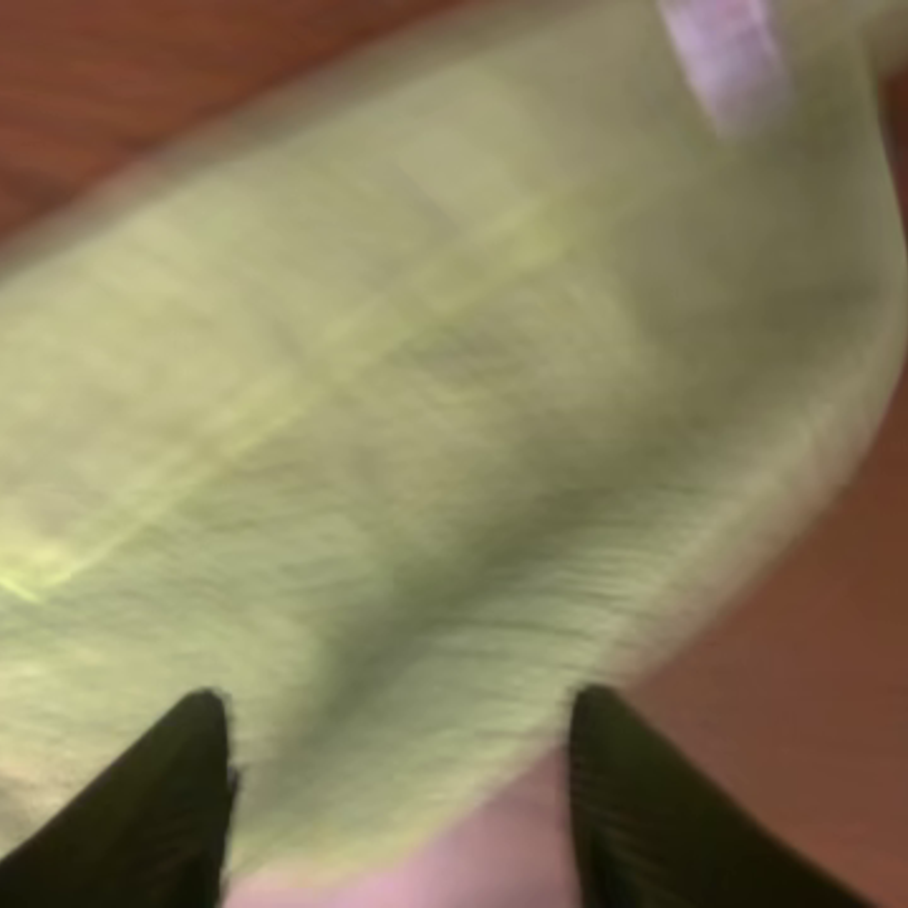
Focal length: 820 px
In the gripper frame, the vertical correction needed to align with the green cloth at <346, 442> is 2.7 centimeters down.
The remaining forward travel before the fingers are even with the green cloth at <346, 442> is 14.9 centimeters.
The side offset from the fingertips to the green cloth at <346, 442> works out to 1.2 centimeters to the left.
